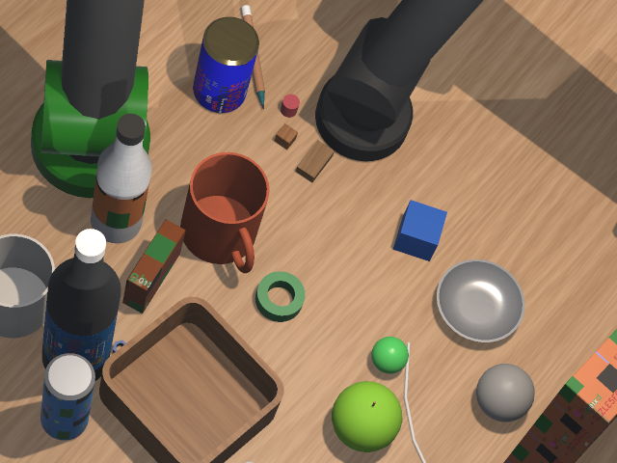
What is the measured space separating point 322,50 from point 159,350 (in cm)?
45.8

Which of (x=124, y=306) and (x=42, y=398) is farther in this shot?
(x=124, y=306)

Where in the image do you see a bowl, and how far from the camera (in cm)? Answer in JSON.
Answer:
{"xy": [480, 300], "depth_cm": 224.7}

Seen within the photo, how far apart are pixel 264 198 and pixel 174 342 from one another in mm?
194

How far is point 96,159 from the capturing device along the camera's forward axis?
220.1 centimetres

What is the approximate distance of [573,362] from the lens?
2.236 meters

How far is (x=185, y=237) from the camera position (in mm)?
2209

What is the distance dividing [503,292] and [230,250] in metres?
0.332

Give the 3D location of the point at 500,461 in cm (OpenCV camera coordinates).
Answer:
(22.0, 26.3, 216.8)

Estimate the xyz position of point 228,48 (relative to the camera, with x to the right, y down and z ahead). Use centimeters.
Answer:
(-9.2, -21.2, 220.3)

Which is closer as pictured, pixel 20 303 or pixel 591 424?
pixel 591 424

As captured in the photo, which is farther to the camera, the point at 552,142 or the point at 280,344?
the point at 552,142

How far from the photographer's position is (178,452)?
80.55 inches

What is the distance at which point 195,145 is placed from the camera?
2.281 m

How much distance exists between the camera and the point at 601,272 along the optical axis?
2.294 m

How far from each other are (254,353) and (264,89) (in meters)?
0.374

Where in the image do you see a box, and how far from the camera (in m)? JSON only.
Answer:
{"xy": [153, 266], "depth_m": 2.130}

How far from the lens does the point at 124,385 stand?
2131 millimetres

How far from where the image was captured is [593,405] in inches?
75.01
